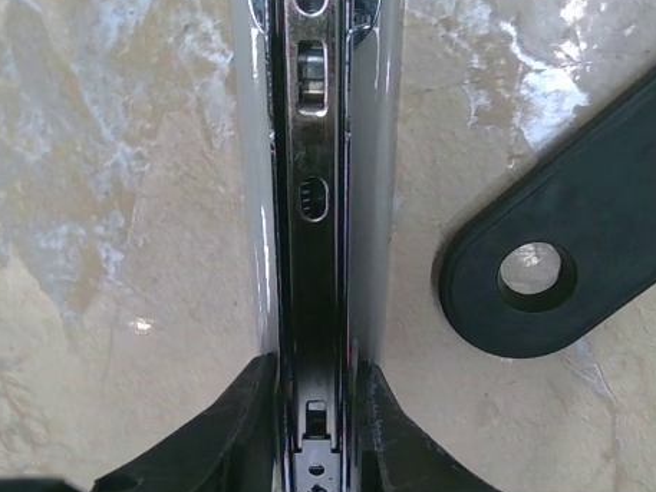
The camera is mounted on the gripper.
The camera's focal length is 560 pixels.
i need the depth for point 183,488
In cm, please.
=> 6.8
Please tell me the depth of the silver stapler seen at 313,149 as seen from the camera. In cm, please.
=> 11.6
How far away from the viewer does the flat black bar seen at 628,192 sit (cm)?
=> 12.8
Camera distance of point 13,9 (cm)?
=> 13.9
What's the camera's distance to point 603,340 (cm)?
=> 14.6
